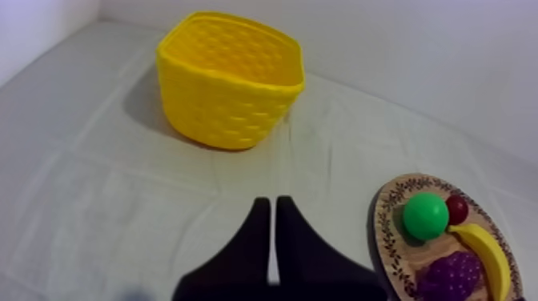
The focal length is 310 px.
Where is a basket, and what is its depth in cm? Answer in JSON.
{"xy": [227, 81], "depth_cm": 33.6}
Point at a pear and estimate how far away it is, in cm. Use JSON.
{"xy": [425, 215], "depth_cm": 36.8}
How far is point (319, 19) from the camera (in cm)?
60.0
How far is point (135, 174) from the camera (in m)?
0.35
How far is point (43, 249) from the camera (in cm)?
24.0
